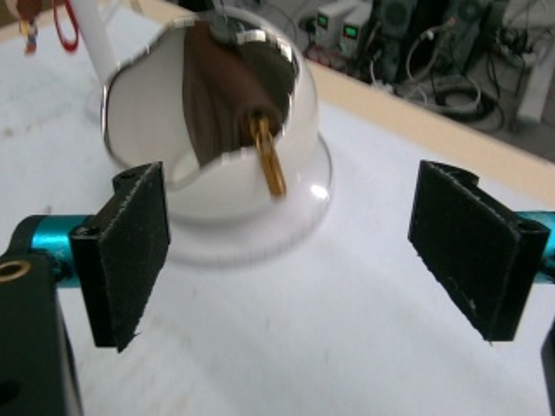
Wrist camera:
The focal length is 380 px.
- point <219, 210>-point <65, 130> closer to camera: Point <219, 210>.
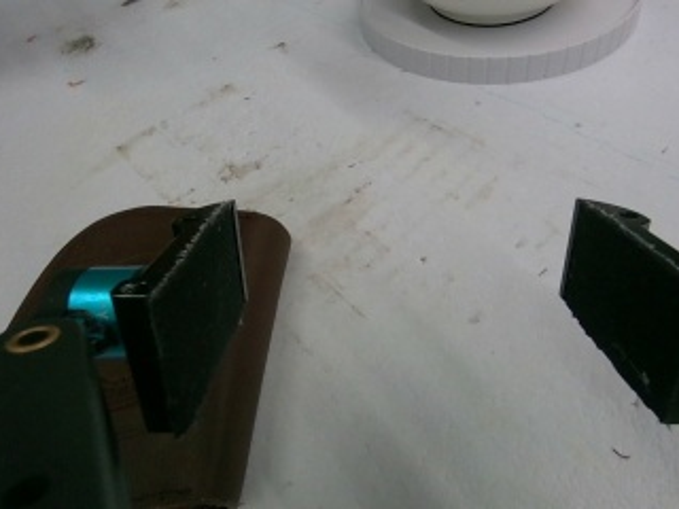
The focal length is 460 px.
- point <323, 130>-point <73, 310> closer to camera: Point <73, 310>.
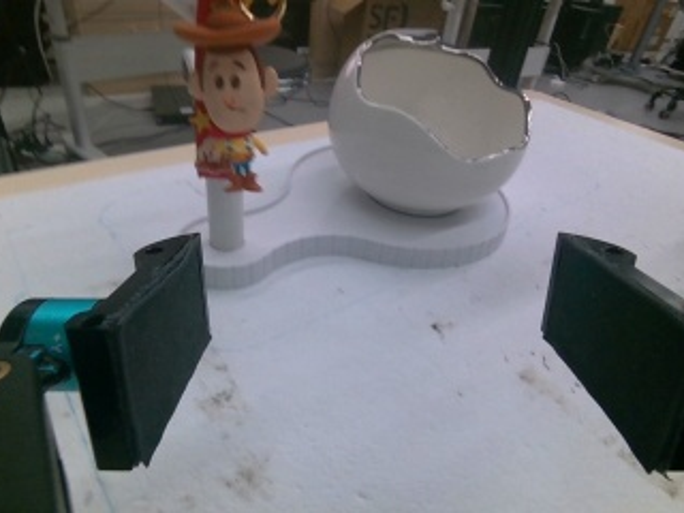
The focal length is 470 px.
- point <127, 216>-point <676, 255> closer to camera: Point <127, 216>.
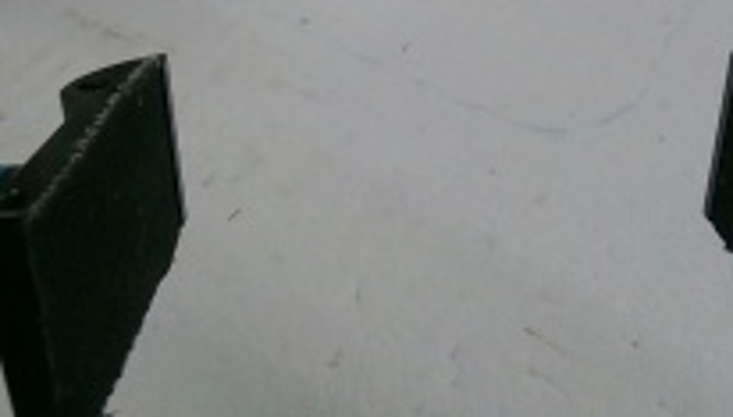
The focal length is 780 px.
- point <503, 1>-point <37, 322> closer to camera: Point <37, 322>.
